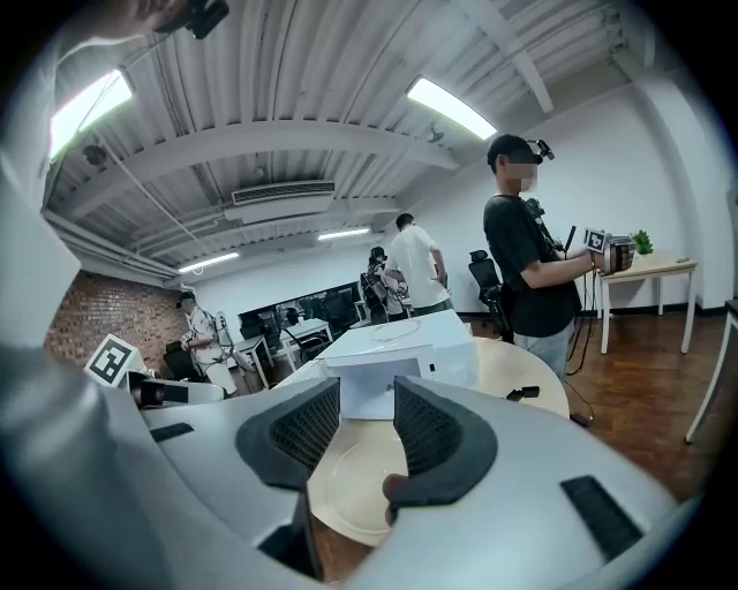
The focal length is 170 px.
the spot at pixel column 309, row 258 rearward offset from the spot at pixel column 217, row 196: 2.67 meters
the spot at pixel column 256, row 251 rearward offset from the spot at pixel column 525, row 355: 3.24 meters
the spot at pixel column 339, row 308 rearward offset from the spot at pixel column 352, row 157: 1.47 meters
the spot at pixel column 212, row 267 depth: 3.27 meters
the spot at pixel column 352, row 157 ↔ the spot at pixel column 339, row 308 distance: 2.76 meters
